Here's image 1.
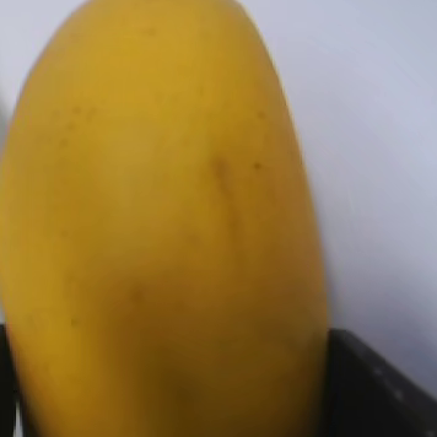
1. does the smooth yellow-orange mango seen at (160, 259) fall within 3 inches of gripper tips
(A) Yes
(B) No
A
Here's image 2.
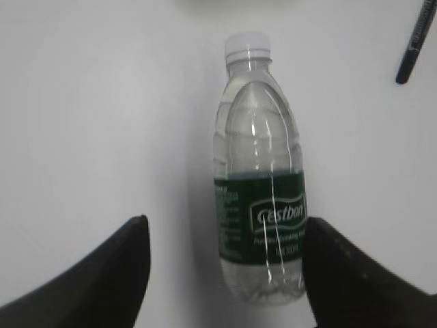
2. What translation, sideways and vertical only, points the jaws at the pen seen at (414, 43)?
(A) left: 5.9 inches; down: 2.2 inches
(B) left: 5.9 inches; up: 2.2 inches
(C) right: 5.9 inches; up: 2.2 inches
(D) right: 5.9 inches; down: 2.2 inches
C
